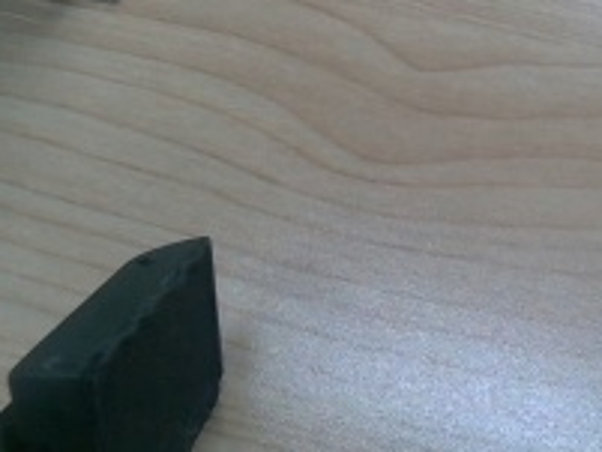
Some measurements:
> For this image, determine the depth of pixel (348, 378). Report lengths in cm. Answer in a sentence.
Measured from the camera, pixel (348, 378) is 10.6 centimeters away.
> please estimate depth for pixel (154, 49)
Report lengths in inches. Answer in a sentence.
Relative to the camera, pixel (154, 49) sits at a depth of 5.8 inches.
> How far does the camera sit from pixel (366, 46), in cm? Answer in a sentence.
Measured from the camera, pixel (366, 46) is 13.9 centimeters away.
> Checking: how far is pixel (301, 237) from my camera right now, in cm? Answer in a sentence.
The estimated depth of pixel (301, 237) from the camera is 12.0 centimeters.
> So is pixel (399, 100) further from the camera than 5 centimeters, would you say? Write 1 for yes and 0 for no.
1
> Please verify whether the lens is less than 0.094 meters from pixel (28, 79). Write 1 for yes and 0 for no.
0
